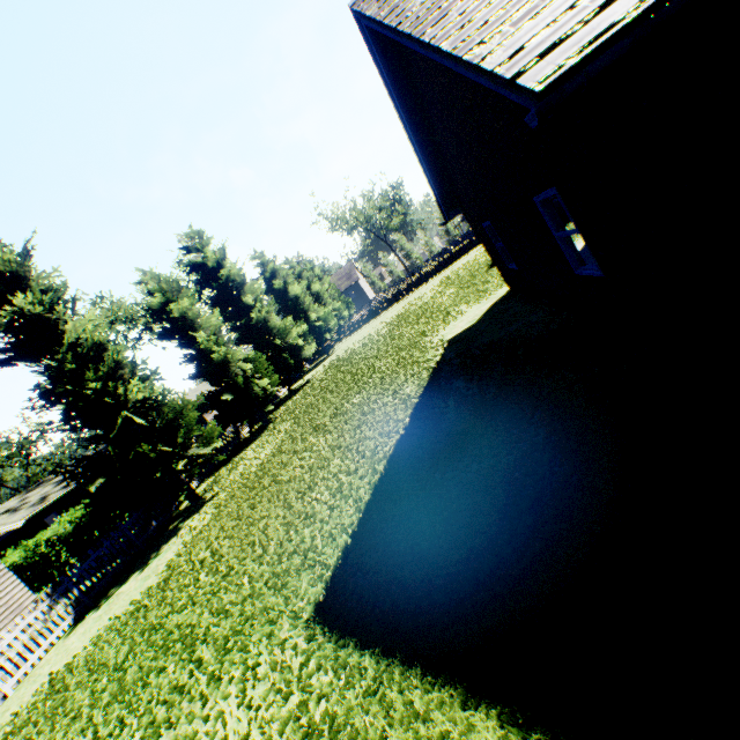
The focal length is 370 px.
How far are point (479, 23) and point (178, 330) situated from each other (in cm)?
1976

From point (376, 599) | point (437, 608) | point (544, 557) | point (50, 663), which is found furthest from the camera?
point (50, 663)

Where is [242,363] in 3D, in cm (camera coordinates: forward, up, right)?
(2038, 35, -704)

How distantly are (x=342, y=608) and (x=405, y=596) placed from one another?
2.99 feet

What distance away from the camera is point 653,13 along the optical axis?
310 cm

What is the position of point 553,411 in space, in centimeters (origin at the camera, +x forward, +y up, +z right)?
(505, -56, 250)

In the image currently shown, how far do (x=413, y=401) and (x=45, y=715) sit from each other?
9172mm

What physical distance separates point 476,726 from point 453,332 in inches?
438

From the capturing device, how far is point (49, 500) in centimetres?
3097

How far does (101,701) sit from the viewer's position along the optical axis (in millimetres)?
5914

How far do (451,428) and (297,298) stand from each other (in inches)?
1269

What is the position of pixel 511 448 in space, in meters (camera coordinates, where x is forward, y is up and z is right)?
(5.01, -1.06, 1.92)

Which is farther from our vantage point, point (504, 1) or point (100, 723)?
point (100, 723)

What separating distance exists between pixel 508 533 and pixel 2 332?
1665cm

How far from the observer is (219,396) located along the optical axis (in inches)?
802

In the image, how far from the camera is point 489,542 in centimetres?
382

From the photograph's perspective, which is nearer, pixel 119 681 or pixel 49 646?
pixel 119 681

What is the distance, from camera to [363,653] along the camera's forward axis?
12.0ft

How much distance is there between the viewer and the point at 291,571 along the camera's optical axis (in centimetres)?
566

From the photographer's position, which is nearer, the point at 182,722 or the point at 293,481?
the point at 182,722

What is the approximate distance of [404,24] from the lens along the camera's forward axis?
222 inches

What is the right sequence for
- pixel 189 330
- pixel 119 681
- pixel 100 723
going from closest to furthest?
pixel 100 723 < pixel 119 681 < pixel 189 330

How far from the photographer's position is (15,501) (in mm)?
33125
